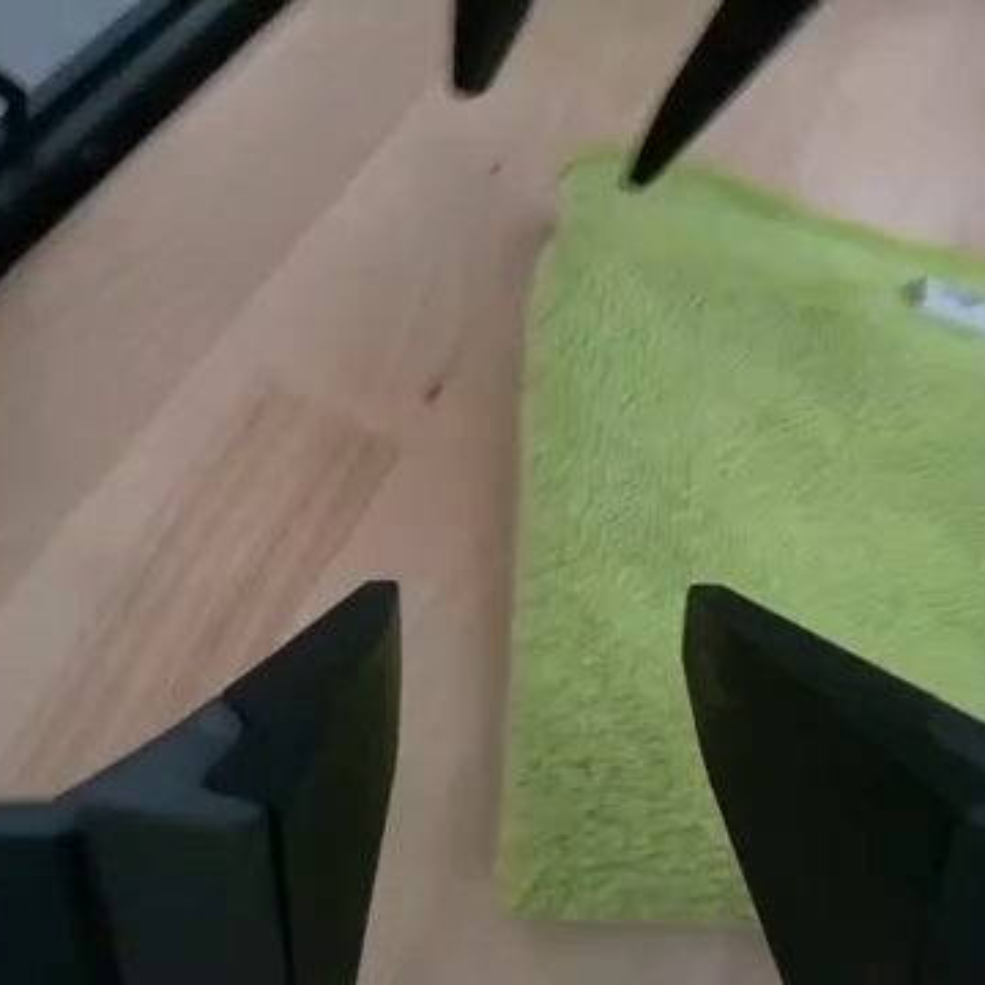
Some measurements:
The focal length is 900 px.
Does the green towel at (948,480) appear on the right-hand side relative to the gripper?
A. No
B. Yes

B

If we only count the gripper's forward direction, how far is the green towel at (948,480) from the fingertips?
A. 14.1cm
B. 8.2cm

B

